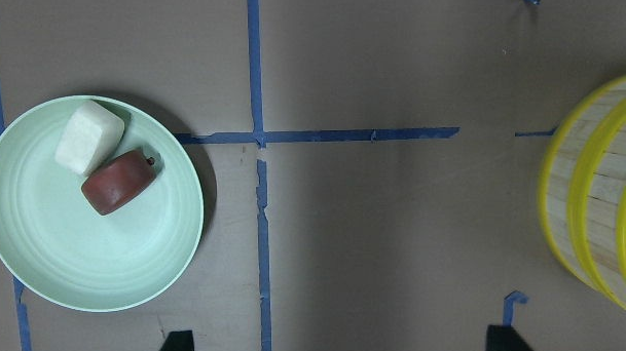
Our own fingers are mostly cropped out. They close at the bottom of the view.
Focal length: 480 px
Q: Figure out the distance from the fingertips to the reddish-brown bun @ (118, 183). Report lengths in centimeters.
A: 30.0 cm.
Q: Tell me the along-axis distance from the gripper's tips to the white bun @ (87, 135). Report lengths in centimeters.
A: 24.1 cm.
Q: If you want to line up with the white bun @ (87, 135), is it a left or a right move?
A: Left.
